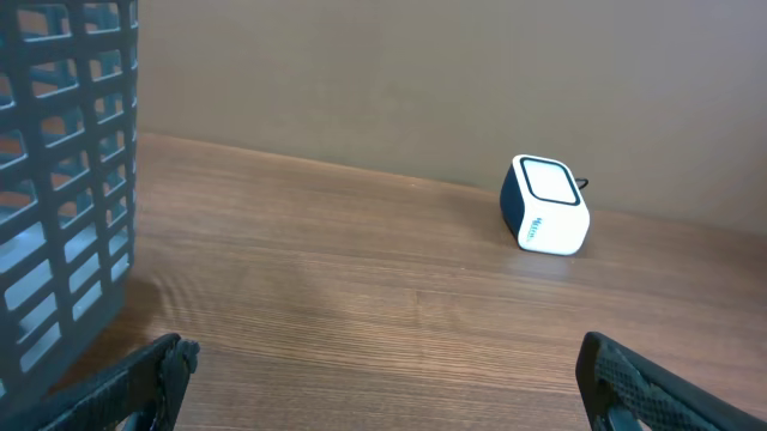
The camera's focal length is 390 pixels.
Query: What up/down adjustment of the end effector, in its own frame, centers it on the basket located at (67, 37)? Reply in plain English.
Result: For the arm to point straight at the basket located at (67, 37), its up/down shift in the gripper's frame is 6.8 cm up.
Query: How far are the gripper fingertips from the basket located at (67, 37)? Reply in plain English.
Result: The distance separating the basket from the fingertips is 19.4 cm.
